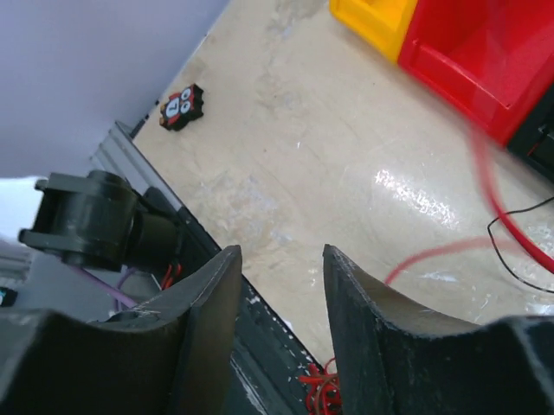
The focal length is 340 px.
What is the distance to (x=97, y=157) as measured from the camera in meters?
0.581

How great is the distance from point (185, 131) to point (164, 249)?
189mm

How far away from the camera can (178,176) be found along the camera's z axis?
0.457m

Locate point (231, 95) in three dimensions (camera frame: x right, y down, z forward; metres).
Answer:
(-0.070, -0.156, 0.452)

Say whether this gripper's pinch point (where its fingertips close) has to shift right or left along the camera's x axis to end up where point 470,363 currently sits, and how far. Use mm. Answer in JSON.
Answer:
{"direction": "right", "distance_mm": 24}

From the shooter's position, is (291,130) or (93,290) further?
(93,290)

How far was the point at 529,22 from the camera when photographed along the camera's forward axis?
0.278 m

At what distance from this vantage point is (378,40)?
0.312 metres

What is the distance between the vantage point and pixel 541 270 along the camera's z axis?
227mm

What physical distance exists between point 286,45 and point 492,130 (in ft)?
0.926

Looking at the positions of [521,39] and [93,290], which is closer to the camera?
[521,39]

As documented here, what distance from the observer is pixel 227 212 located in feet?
1.287

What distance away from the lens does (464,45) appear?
0.299m

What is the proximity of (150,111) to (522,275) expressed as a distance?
573mm

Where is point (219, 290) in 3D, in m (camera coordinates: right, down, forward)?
(-0.021, 0.025, 0.109)

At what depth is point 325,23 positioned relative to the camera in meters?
0.403

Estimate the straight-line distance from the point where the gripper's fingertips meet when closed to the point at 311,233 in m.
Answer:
0.180

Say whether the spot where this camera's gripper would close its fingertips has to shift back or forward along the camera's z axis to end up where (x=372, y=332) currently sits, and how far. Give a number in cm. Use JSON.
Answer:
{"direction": "back", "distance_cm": 7.6}

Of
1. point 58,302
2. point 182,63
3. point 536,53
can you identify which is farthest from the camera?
point 182,63

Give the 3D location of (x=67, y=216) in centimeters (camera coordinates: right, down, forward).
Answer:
(-18.4, 0.3, 28.7)

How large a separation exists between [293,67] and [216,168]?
15.4 cm

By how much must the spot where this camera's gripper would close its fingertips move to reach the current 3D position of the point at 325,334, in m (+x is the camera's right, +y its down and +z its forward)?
(0.037, 0.086, 0.141)

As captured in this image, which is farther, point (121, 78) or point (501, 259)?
point (121, 78)

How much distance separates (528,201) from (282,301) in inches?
8.45

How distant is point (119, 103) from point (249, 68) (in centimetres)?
25.6

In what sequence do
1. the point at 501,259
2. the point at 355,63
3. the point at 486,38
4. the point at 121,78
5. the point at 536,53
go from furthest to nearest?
the point at 121,78
the point at 355,63
the point at 486,38
the point at 536,53
the point at 501,259

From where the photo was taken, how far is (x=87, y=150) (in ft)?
1.894
